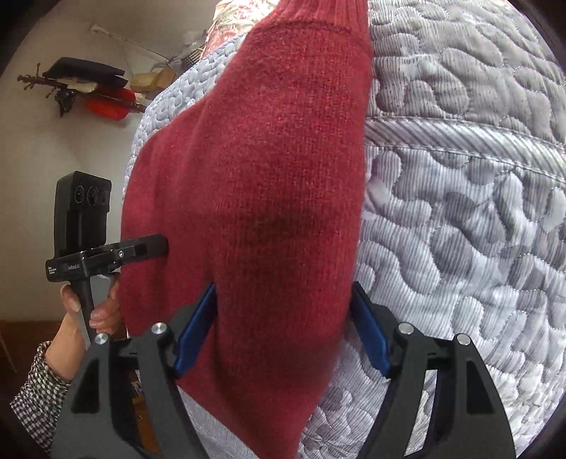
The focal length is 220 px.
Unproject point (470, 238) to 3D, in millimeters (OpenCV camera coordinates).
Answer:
(77, 3, 65)

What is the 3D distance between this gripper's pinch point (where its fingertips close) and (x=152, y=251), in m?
0.110

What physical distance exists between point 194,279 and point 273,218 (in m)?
0.080

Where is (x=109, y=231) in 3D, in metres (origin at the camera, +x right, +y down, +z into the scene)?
(-1.585, -0.011, 1.495)

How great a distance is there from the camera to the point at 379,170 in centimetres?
9.0

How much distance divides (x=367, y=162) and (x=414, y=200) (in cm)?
2.8

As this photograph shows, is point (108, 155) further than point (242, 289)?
Yes

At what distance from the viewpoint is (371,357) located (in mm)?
69

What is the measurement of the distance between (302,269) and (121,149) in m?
2.231

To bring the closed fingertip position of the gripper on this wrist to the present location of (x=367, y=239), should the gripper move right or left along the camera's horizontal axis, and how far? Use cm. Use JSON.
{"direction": "right", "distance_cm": 3.9}

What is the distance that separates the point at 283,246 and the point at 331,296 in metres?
0.028

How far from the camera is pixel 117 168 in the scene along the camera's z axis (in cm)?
150.3

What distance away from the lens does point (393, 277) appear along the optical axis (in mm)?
91

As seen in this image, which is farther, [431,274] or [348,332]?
[348,332]

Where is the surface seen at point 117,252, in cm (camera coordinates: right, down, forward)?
(-12.3, 1.5, 12.6)

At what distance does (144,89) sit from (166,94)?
194.9 cm

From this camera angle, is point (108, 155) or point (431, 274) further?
point (108, 155)

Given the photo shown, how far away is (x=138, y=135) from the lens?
293 millimetres

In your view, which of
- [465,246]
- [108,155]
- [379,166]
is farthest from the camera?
[108,155]

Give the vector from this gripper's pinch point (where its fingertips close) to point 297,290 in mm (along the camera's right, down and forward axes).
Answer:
(4, -14, -48)

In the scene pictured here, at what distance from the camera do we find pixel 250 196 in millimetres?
80

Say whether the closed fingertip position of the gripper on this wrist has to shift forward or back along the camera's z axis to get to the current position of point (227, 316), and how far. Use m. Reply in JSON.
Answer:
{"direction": "back", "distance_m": 0.038}

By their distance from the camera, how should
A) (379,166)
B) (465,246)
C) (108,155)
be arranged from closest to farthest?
(465,246) < (379,166) < (108,155)

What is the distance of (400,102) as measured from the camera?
75 mm

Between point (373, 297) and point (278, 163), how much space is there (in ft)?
0.246

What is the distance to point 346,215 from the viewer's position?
0.263 ft

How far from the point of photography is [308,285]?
81 mm
